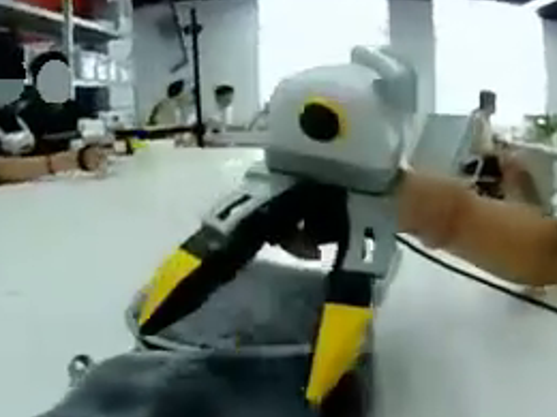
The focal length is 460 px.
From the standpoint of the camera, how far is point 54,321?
14.24 inches

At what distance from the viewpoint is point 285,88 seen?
0.247 m

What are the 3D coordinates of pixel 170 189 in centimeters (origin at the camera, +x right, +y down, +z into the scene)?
(-25.0, -4.7, 103.7)

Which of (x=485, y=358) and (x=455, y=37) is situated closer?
(x=485, y=358)

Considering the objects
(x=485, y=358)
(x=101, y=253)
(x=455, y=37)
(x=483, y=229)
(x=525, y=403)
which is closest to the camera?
(x=525, y=403)

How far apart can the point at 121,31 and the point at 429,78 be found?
409.1 centimetres

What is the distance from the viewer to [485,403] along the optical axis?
26.3cm

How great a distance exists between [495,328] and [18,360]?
406 millimetres

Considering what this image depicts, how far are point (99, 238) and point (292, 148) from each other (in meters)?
0.462

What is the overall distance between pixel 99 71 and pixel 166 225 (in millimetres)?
3925

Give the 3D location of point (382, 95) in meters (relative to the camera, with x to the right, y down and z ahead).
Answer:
(0.058, -0.063, 0.242)

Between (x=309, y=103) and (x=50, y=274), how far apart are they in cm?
39.2

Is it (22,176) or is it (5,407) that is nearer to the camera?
(5,407)

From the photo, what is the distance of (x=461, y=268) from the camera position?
0.521 metres

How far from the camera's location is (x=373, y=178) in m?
0.253

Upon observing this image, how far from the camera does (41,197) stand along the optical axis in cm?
95.3

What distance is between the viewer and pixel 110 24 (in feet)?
15.145

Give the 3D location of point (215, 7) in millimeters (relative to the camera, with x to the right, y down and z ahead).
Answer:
(-821, -2922, 6080)

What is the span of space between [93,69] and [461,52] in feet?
15.941

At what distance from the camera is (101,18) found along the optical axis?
469.2 cm

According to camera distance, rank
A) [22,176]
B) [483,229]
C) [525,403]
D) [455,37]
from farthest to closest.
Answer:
[455,37] > [22,176] > [483,229] > [525,403]

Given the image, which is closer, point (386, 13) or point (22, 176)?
point (22, 176)

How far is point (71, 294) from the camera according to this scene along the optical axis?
42.3 cm
